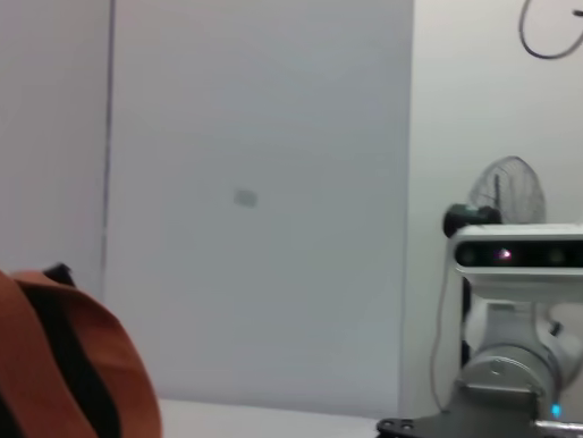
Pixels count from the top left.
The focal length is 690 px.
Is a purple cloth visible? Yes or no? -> No
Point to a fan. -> (504,192)
